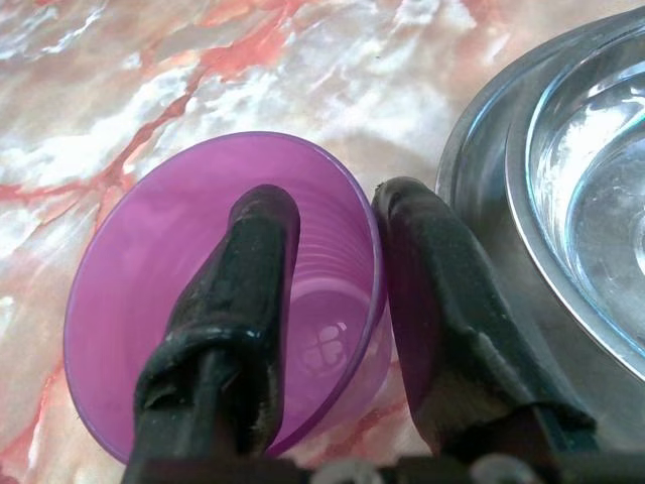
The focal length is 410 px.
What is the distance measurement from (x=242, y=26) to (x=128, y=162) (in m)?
0.129

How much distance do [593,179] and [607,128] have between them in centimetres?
1.9

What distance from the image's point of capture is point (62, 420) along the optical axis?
0.547 ft

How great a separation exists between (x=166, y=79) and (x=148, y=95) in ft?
0.056

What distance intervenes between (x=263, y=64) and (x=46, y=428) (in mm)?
223

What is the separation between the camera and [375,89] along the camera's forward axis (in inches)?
8.74

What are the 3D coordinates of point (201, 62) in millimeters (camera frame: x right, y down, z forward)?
(-83, -118, 280)

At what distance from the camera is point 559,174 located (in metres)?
0.146

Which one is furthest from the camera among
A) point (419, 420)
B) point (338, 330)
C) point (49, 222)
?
point (49, 222)

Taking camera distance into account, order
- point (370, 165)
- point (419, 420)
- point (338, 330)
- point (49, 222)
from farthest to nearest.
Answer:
point (49, 222) > point (370, 165) > point (338, 330) > point (419, 420)

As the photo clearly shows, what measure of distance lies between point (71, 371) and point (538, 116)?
0.166 m

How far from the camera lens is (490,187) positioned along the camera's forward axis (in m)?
0.133

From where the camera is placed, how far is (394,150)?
0.197 meters

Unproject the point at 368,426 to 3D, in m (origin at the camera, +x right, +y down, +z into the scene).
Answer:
(0.016, 0.065, 0.139)

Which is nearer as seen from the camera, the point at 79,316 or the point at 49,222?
the point at 79,316

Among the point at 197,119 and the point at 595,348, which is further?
the point at 197,119

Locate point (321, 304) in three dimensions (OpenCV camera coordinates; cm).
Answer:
(0.0, 2.8, 16.6)

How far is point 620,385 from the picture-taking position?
0.096 m

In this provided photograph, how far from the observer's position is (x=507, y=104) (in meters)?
0.145

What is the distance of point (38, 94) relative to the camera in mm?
313

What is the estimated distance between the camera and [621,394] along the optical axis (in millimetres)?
96

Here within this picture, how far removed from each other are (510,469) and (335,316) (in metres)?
0.109

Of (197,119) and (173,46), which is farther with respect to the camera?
(173,46)
